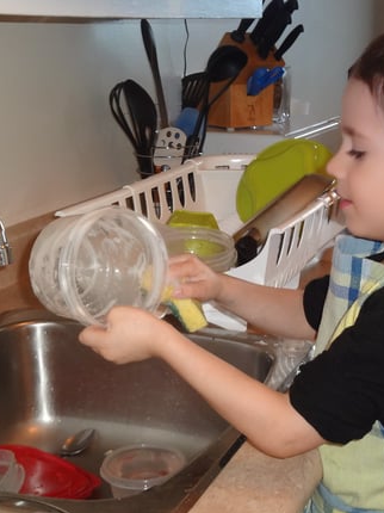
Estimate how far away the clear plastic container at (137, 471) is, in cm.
116.9
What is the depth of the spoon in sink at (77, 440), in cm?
123.2
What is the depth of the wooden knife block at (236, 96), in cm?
205.5
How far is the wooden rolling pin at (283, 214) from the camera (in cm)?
142.9
